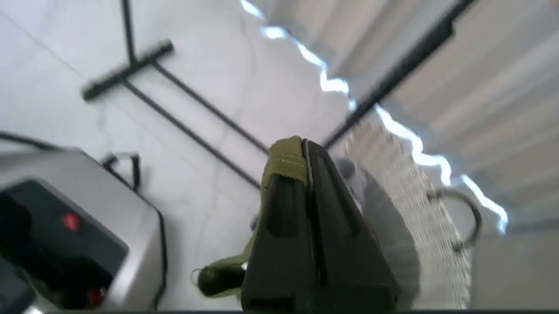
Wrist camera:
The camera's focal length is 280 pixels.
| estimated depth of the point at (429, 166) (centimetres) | 141.9 |
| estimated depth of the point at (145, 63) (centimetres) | 108.8 |
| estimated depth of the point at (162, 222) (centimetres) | 65.5 |
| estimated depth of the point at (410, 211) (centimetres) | 78.7 |
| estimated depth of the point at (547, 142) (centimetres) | 108.3 |
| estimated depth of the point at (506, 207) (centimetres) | 136.5 |
